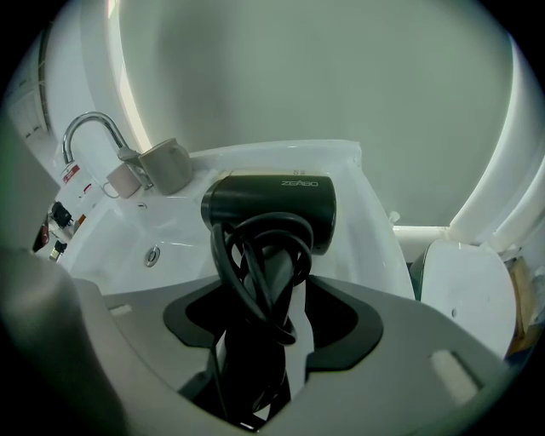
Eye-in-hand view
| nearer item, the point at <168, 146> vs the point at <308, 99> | the point at <168, 146> |
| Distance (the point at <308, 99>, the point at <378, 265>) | 0.408 m |
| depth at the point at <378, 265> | 0.105 m |
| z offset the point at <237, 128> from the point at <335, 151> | 0.162 m |
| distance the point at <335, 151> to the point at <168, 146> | 0.298 m |
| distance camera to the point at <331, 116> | 0.297 m |
